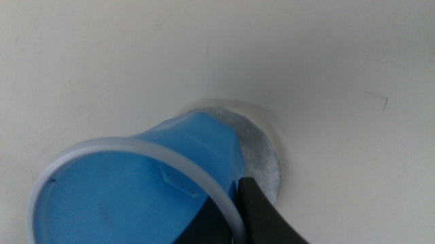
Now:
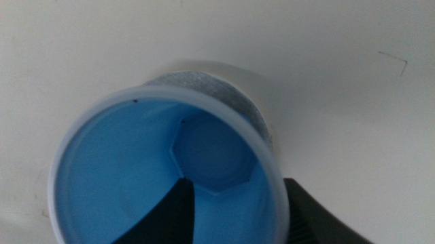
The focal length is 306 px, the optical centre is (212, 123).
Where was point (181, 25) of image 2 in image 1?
[206, 70]
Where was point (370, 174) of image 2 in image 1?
[362, 191]
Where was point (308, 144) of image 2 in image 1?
[310, 166]
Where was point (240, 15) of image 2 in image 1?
[253, 63]
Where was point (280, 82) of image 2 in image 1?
[285, 115]
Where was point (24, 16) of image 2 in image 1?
[80, 62]
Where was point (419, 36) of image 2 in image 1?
[397, 79]
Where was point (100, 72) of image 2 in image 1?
[140, 106]
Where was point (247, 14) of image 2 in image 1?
[258, 62]
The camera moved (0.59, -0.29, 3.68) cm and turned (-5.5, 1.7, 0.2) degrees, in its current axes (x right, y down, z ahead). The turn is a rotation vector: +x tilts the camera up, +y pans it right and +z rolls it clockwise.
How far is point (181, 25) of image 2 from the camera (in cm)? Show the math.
In image 1: (206, 70)
Lens distortion: small
Corrected for the turn = (206, 70) rotated by (5.5, -1.7, -0.2) degrees = (196, 39)
Disparity in x = 196 − 181 = 15 px
Pixels from centre = 196 − 212 = -16 px
Depth = (focal length × move right − pixels from centre × move ahead) ÷ disparity = (306 × 0.59 − (-16) × 3.68) ÷ 15 = (180.54 − (-58.88)) ÷ 15 = 239.42 ÷ 15 = 16.0 cm
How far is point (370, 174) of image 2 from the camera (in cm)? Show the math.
In image 1: (362, 191)
Lens distortion: small
Corrected for the turn = (362, 191) rotated by (5.5, -1.7, -0.2) degrees = (349, 160)
Disparity in x = 349 − 370 = -21 px
Pixels from centre = 349 − 212 = 137 px
Depth = (focal length × move right − pixels from centre × move ahead) ÷ disparity = (306 × 0.59 − 137 × 3.68) ÷ (-21) = (180.54 − 504.16) ÷ (-21) = -323.62 ÷ (-21) = 15.4 cm
